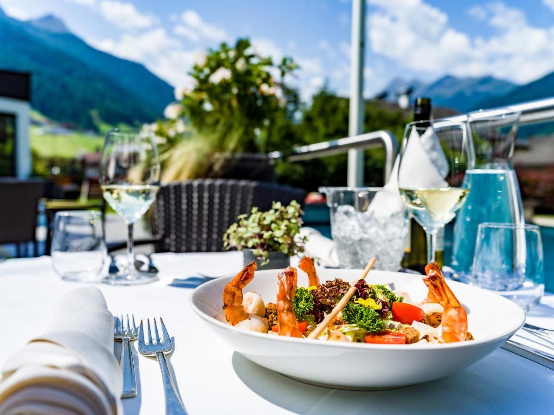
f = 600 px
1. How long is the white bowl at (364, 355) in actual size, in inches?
10.8 inches end to end.
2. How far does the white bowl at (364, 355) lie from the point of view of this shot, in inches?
Estimated at 18.9 inches.
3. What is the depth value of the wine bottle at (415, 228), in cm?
Its depth is about 102.2 centimeters.
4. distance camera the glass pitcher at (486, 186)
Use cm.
I'd say 86.0 centimeters.
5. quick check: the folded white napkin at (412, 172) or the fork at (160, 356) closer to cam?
The fork is closer to the camera.
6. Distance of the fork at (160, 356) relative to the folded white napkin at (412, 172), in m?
My estimate is 0.424 meters.
